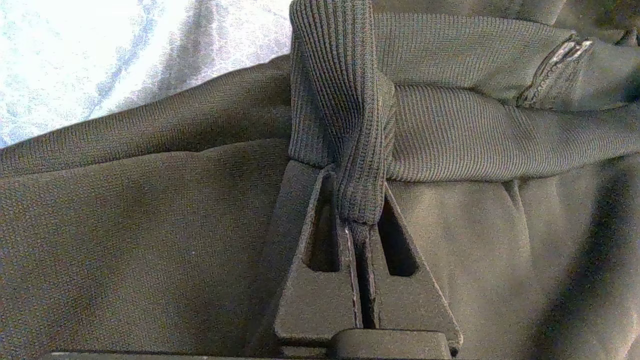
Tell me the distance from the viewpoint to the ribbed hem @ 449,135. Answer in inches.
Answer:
6 in
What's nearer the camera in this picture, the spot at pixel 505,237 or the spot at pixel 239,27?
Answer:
the spot at pixel 239,27
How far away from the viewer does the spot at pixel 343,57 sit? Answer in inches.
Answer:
4 in
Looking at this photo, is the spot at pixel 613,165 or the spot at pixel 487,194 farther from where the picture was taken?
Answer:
the spot at pixel 613,165
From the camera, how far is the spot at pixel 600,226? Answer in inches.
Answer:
8 in
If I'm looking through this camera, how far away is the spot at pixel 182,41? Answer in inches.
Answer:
5 in
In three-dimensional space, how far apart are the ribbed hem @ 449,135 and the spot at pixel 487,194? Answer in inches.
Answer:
2 in
